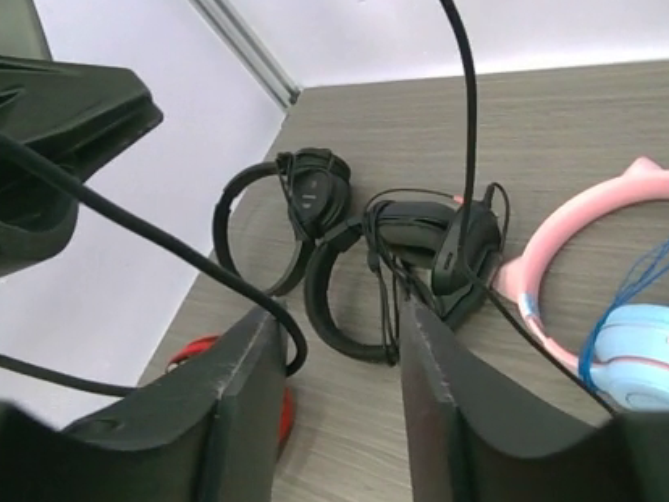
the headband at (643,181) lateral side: right
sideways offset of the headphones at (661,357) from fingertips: 0.187 m right
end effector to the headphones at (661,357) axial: 0.108 m
